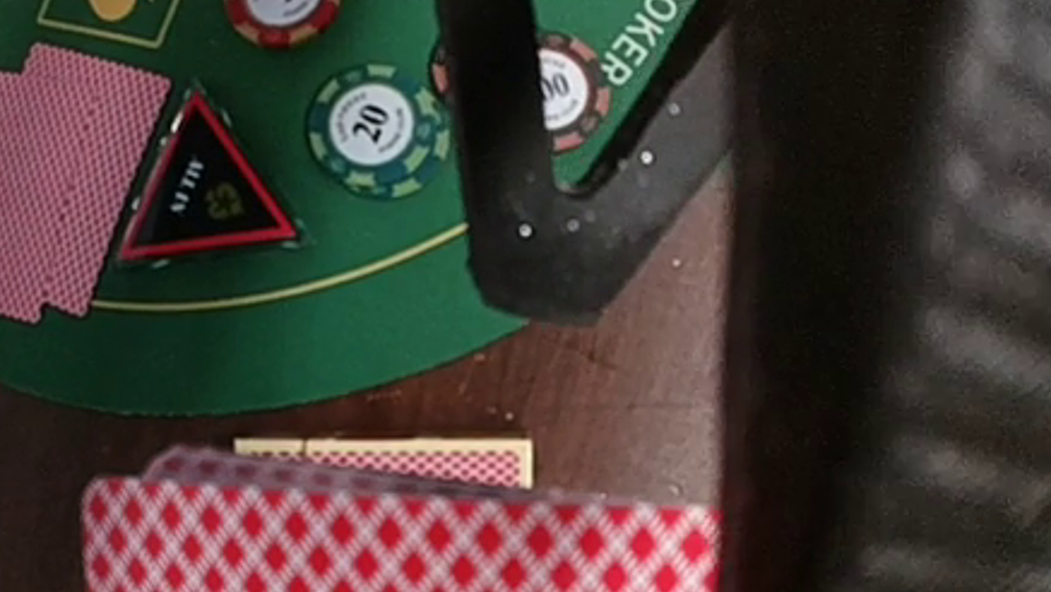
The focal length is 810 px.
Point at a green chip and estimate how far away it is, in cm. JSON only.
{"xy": [378, 131], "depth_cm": 24.4}
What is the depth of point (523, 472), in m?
0.236
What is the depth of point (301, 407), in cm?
26.2
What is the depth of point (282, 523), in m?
0.063
